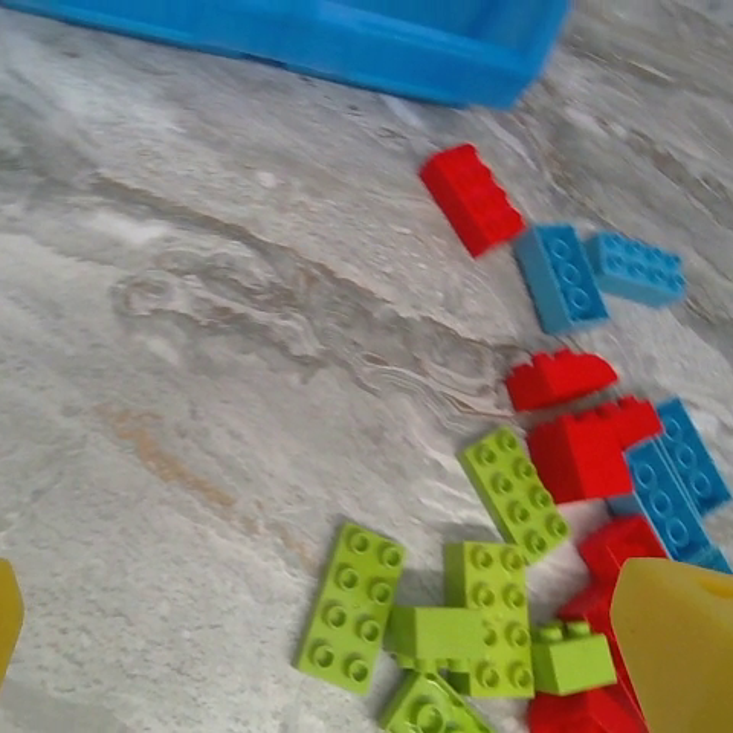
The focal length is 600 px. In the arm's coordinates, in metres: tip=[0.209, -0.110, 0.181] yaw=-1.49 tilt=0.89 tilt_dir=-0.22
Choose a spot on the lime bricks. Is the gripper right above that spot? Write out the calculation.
Lime bricks: pixel (468, 617)
Where the gripper would land: (170, 606)
Offset right in the picture ≈ 0.117 m
Offset up in the picture ≈ -0.004 m
Picture right, in the arm's axes = (cos(yaw), sin(yaw)) = (cos(-1.49), sin(-1.49)) = (0.081, -0.997)
Picture up, in the arm's axes = (-sin(yaw), cos(yaw)) = (0.997, 0.081)
Move = offset right × picture right + offset up × picture up = 0.117 × (0.081, -0.997) + (-0.004) × (0.997, 0.081) = (0.005, -0.117) m
New position = tip + move = (0.209, -0.110) + (0.005, -0.117) = (0.214, -0.227) m
Distance to move = √(0.005² + (-0.117)²) = 0.117 m
Lined up (within 0.02 m)? 0.117 ≥ 0.02, so no
